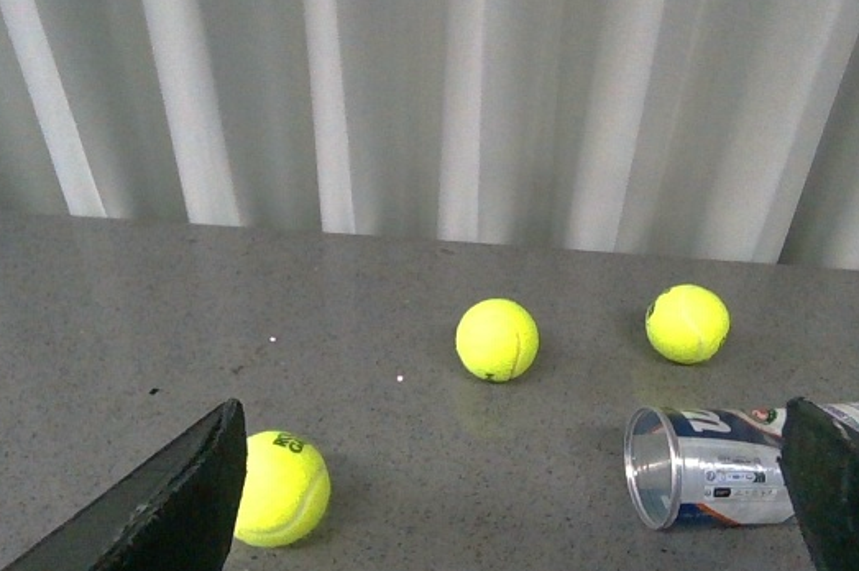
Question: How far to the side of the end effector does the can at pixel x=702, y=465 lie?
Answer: 14.4 cm right

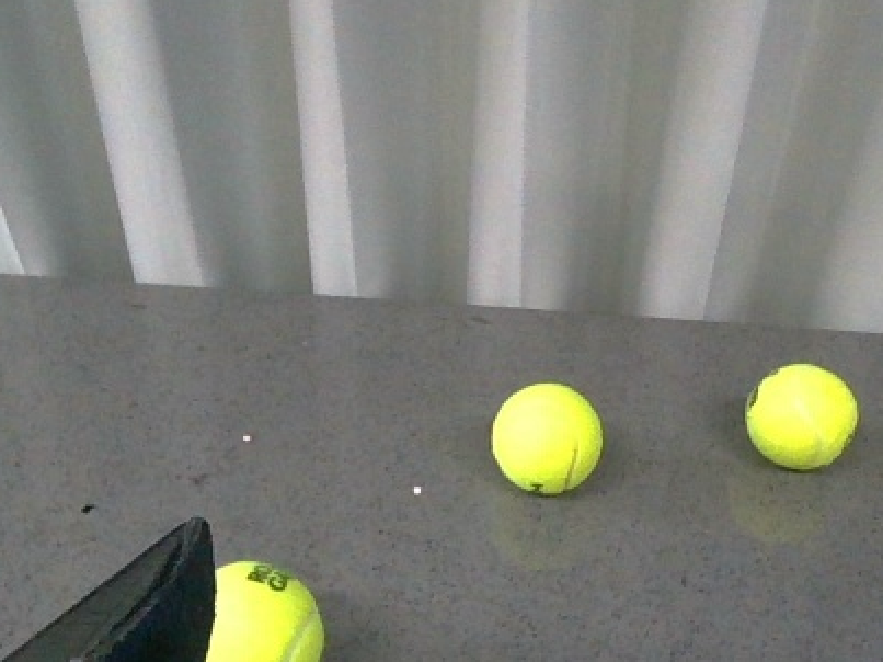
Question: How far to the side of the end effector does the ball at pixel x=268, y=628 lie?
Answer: 9.9 cm left

